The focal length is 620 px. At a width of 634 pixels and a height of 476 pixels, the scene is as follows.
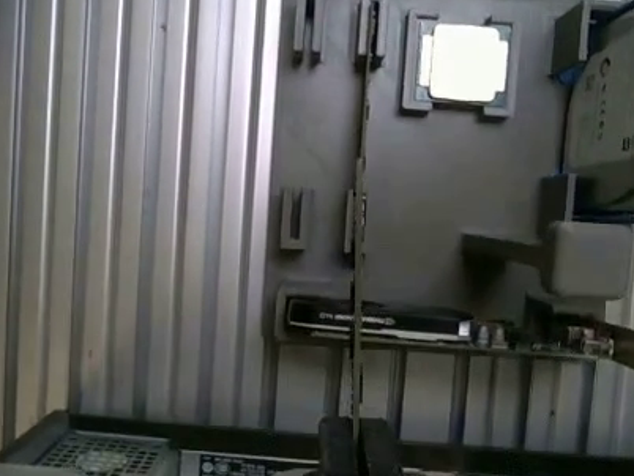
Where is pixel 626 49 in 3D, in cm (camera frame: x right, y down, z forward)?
(15.1, -9.2, 30.8)

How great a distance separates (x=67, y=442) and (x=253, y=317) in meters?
0.131

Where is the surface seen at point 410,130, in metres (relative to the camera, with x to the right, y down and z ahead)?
(0.055, -0.063, 0.369)

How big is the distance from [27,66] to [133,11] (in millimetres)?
72

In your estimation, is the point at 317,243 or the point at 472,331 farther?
the point at 317,243

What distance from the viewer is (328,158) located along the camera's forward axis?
36.9 cm

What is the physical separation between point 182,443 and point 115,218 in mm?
141

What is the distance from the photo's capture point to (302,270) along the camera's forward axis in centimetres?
36.9

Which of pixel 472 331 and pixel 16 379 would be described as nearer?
pixel 472 331

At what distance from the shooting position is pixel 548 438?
388mm

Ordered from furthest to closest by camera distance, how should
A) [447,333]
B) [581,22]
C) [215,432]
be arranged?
[215,432] > [581,22] > [447,333]

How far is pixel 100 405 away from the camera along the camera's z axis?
375mm

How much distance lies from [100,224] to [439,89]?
21.5 centimetres

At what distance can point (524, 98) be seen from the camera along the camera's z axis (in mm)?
371

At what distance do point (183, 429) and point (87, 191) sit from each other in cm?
15.5

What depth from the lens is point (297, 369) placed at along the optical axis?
14.96 inches

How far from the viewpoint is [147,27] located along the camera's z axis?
1.222ft

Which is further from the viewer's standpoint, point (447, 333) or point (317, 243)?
point (317, 243)

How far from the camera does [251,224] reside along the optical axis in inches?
14.83

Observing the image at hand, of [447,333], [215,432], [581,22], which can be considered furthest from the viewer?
[215,432]

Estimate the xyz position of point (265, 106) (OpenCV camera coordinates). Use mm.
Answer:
(-31, -79, 374)

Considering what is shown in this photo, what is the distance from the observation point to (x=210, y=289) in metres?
0.377
